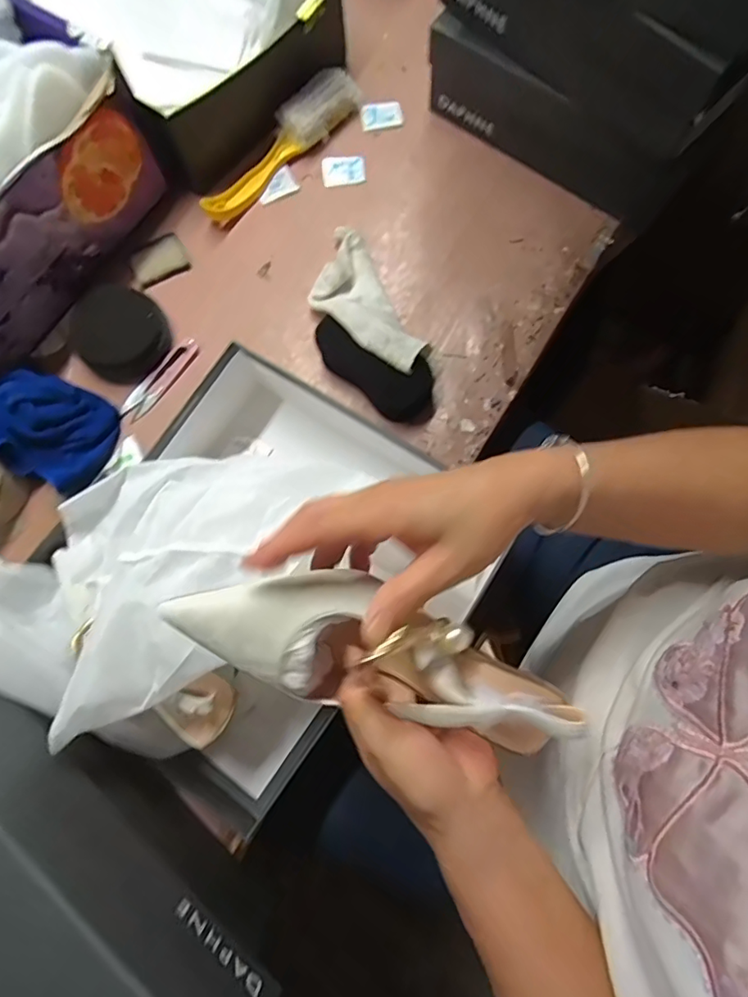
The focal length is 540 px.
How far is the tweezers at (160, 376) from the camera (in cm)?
55.3
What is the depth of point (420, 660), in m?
0.269
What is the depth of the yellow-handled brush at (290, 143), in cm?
60.4
